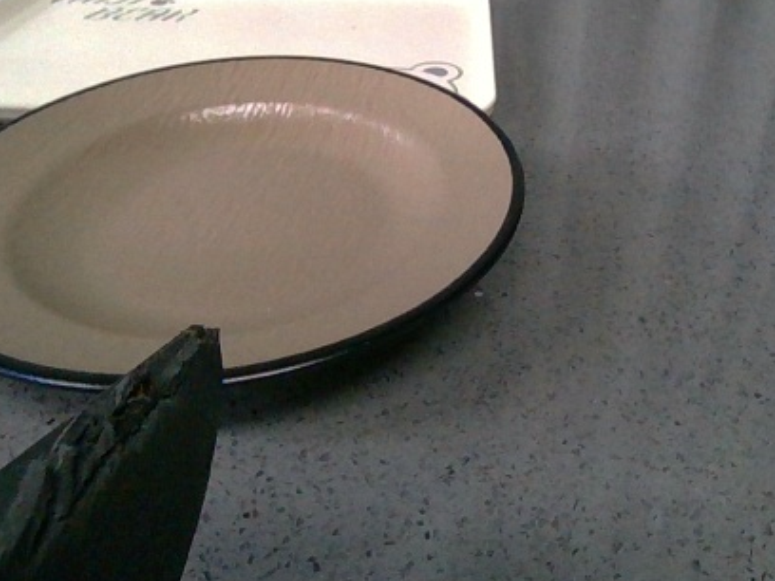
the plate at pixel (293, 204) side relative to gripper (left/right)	left
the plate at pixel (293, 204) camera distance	12.6 in
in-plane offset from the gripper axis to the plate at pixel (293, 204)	left: 2.9 in; down: 3.9 in
